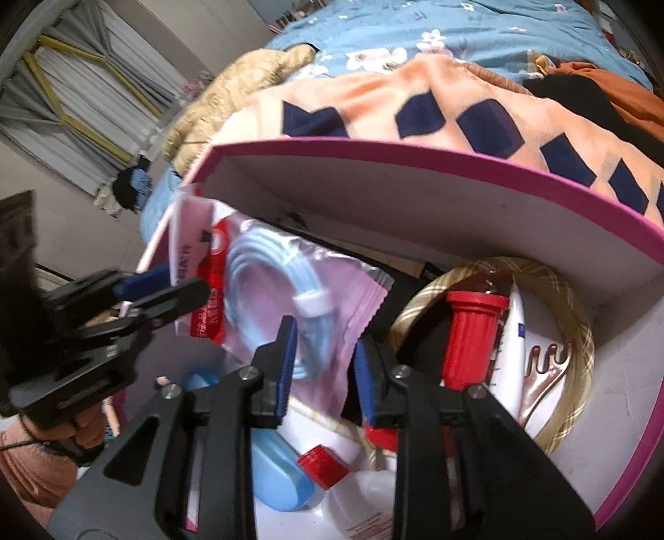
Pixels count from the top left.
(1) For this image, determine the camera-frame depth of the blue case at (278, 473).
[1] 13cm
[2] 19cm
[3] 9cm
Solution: [1]
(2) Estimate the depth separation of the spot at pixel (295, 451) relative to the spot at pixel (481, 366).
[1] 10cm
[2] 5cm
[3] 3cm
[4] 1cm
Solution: [2]
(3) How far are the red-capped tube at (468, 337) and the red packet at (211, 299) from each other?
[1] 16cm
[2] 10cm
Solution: [1]
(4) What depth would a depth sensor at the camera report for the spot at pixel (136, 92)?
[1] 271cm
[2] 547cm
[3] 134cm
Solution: [3]
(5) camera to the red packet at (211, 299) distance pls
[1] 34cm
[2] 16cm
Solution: [2]
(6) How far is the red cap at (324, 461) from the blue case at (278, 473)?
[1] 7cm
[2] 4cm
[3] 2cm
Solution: [2]
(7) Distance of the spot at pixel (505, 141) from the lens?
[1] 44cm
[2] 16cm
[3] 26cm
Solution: [2]
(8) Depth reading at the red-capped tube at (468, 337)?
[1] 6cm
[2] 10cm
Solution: [2]
